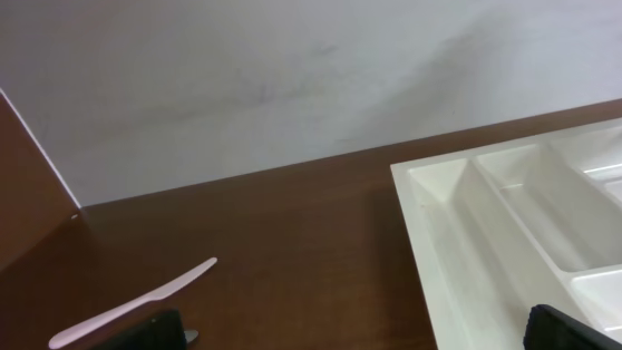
Prompt: In this wrist-cam shot, is the white plastic five-compartment cutlery tray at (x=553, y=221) on the left or the right side of the fingers?
A: right
B: left
Response: A

Prompt: Going 7 inches along the direction the fingers point: short of the white plastic five-compartment cutlery tray still?
A: Yes
B: No
Response: A

